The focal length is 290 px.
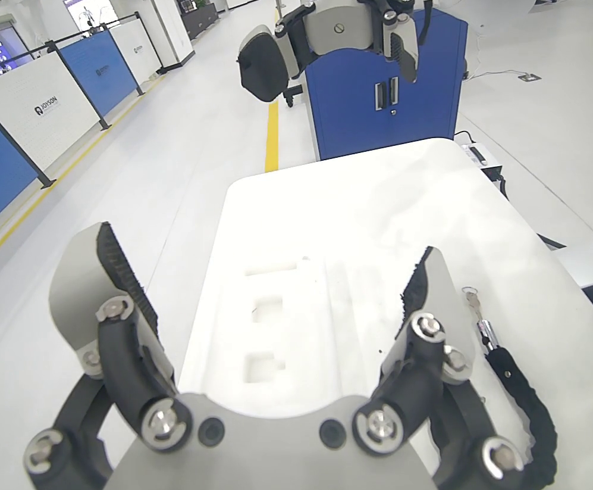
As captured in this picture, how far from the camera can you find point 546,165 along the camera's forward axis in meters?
1.479

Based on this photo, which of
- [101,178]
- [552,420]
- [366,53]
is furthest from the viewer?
[101,178]

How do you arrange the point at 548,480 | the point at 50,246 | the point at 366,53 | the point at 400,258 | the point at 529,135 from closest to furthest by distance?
1. the point at 548,480
2. the point at 400,258
3. the point at 366,53
4. the point at 529,135
5. the point at 50,246

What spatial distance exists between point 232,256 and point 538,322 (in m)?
0.485

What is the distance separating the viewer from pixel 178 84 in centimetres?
450.4

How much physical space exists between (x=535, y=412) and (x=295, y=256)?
0.365m

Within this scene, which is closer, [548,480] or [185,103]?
[548,480]

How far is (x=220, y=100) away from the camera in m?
3.308

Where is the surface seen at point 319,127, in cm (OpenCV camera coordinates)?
(10.3, -52.1, 124.8)

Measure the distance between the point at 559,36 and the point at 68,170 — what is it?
525.2 cm

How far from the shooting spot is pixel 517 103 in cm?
192.7

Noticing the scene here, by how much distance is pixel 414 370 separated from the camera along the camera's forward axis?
0.078 meters

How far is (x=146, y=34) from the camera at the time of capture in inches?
186.37

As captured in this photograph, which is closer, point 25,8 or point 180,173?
point 180,173

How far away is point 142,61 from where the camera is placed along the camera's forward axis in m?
4.625

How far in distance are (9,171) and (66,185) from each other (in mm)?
546

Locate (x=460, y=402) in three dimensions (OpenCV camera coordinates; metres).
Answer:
(0.043, 0.041, 0.077)

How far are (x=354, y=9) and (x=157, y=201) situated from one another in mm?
2105

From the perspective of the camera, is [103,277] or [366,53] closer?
[103,277]

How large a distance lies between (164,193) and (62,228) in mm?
888

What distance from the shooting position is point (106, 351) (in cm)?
7.3

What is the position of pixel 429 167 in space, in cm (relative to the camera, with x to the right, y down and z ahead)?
(30.5, -17.8, 66.2)

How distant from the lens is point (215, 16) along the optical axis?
605.4cm
